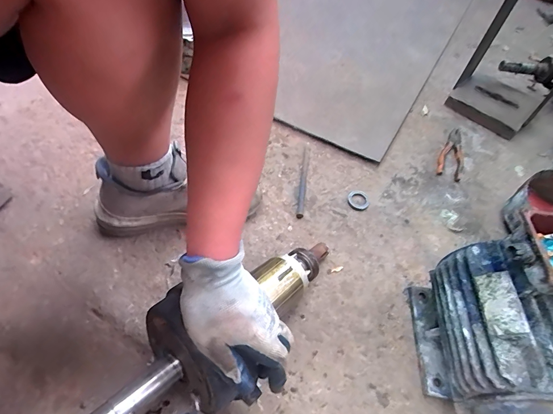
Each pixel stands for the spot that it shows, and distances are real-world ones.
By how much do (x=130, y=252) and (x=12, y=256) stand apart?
7.52 inches

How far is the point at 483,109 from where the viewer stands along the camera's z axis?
86.4 cm

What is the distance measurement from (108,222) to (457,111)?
35.90 inches

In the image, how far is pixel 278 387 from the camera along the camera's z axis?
37.8 centimetres

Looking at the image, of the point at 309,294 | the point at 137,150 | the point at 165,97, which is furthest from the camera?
the point at 309,294

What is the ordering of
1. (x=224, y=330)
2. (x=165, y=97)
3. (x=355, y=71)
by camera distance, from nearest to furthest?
(x=224, y=330)
(x=165, y=97)
(x=355, y=71)

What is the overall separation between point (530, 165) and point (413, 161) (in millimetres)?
282

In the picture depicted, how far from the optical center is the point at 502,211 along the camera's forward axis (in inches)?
27.63

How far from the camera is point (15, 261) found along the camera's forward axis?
55.5 cm

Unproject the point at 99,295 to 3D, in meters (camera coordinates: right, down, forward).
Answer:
(-0.291, 0.145, 0.537)

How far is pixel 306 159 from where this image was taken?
30.42 inches

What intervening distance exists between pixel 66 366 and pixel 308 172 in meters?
0.56

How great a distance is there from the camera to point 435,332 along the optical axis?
0.53m

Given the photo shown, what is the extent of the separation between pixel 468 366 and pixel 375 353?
146 millimetres

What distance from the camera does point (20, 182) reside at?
0.66 m

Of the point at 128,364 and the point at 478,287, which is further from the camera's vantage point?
the point at 128,364

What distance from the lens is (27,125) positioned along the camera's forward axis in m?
0.76

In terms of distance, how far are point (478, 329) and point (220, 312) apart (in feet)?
1.08

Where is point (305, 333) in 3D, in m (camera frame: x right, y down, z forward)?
(0.047, 0.204, 0.526)

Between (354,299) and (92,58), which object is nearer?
(92,58)

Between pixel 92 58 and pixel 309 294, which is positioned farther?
pixel 309 294

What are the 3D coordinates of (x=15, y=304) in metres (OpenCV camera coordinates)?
(-0.409, 0.152, 0.512)

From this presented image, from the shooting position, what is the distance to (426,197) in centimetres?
73.2
